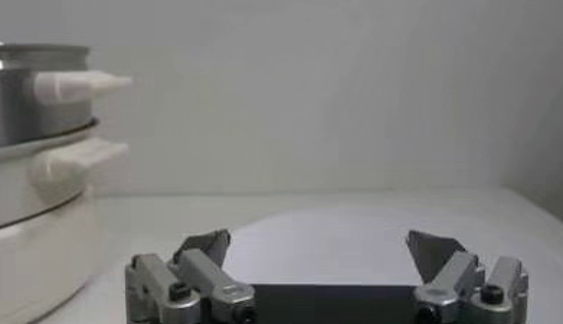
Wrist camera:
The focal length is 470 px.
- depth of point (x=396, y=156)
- It's 731 mm away.
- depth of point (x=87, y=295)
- It's 444 mm away.
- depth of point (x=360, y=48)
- It's 691 mm away.
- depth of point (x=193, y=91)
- It's 713 mm away.
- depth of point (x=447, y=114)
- It's 714 mm away.
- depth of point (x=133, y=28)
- It's 694 mm away.
